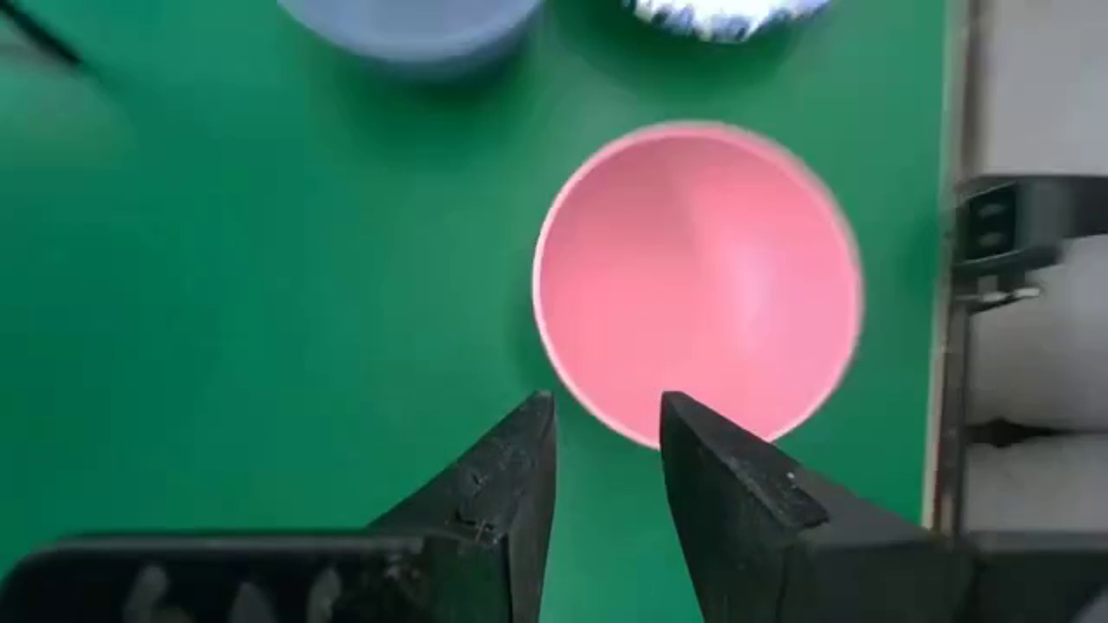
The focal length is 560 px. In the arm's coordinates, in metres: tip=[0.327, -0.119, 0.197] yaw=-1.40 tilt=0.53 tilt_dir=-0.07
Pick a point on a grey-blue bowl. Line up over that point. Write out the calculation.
Grey-blue bowl: at (428, 54)
Going straight down, the gripper lands at: (528, 413)
Gap right in the picture: about -0.054 m
Gap up in the picture: about 0.160 m
Picture right, in the arm's axes = (cos(yaw), sin(yaw)) = (cos(-1.40), sin(-1.40)) = (0.170, -0.985)
Picture up, in the arm's axes = (-sin(yaw), cos(yaw)) = (0.985, 0.170)
Move = gap right * picture right + gap up * picture up = -0.054 * (0.170, -0.985) + 0.160 * (0.985, 0.170) = (0.148, 0.080) m
New position = tip + move = (0.327, -0.119) + (0.148, 0.080) = (0.475, -0.039) m
Distance to move = sqrt(0.148^2 + 0.080^2) = 0.168 m
Lined up to begin with (within 0.02 m)? 0.168 >= 0.02, so no
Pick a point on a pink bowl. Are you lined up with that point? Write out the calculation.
Pink bowl: at (698, 276)
Going straight down, the gripper lands at: (528, 413)
Gap right in the picture: about 0.094 m
Gap up in the picture: about 0.076 m
Picture right, in the arm's axes = (cos(yaw), sin(yaw)) = (cos(-1.40), sin(-1.40)) = (0.170, -0.985)
Picture up, in the arm's axes = (-sin(yaw), cos(yaw)) = (0.985, 0.170)
Move = gap right * picture right + gap up * picture up = 0.094 * (0.170, -0.985) + 0.076 * (0.985, 0.170) = (0.091, -0.080) m
New position = tip + move = (0.327, -0.119) + (0.091, -0.080) = (0.418, -0.199) m
Distance to move = sqrt(0.091^2 + (-0.080)^2) = 0.121 m
Lined up (within 0.02 m)? 0.121 >= 0.02, so no
